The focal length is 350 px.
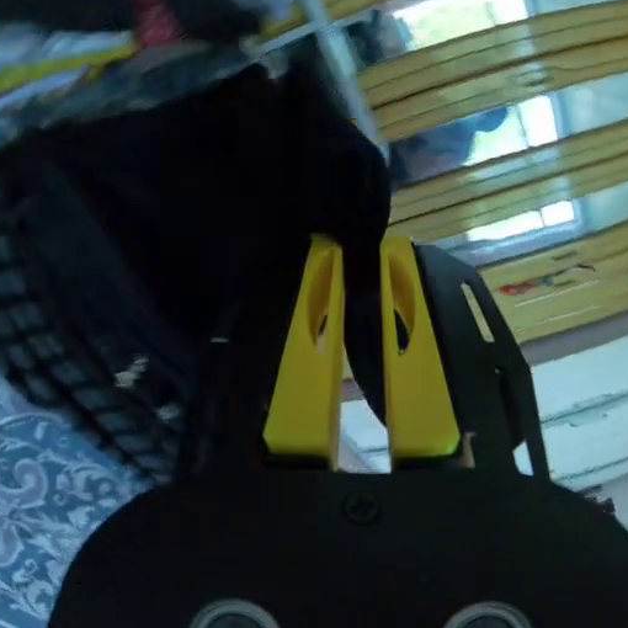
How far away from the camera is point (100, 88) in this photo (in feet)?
1.210

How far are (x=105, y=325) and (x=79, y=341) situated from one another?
1.40 inches

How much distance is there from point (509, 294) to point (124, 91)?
1.496 m

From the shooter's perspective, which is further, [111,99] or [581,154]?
[581,154]

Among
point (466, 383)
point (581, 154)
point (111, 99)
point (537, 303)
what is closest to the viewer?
point (466, 383)

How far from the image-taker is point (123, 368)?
28.1cm

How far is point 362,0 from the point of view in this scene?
0.699m

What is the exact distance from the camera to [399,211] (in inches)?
47.92

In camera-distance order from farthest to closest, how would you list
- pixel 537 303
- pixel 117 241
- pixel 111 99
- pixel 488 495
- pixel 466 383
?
pixel 537 303 → pixel 111 99 → pixel 117 241 → pixel 466 383 → pixel 488 495

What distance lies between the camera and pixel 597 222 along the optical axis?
1054 millimetres

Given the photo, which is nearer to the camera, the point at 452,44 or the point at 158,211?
the point at 158,211

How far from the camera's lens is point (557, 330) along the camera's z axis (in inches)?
57.12

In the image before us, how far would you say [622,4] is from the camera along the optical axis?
483 millimetres

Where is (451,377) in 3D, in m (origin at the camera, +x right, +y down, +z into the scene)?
(0.030, 0.015, 0.074)

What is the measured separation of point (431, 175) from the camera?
3.556 feet

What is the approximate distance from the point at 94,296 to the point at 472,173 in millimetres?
1160

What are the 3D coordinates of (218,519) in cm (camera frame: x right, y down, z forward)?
(-1.7, 3.5, 5.4)

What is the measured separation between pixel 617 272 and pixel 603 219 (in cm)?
32.8

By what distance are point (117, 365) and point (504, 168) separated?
1205mm

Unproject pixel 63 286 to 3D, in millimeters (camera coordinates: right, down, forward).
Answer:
(-199, -13, 239)

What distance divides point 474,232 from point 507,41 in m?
0.698

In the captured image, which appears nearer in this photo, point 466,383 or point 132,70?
point 466,383

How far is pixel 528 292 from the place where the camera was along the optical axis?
1323 mm
